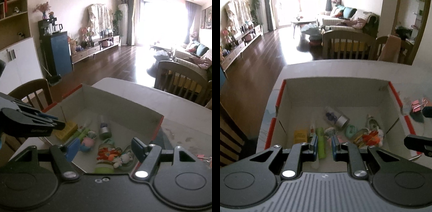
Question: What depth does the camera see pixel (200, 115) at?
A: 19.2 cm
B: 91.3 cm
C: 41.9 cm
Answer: C

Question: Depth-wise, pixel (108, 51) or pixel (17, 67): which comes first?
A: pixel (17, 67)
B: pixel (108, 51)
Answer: A

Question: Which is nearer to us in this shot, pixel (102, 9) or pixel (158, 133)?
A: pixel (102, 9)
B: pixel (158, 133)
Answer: B

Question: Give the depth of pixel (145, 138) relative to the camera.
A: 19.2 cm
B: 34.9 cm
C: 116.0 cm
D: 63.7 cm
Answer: B

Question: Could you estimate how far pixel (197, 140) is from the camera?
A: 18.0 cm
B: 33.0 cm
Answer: B

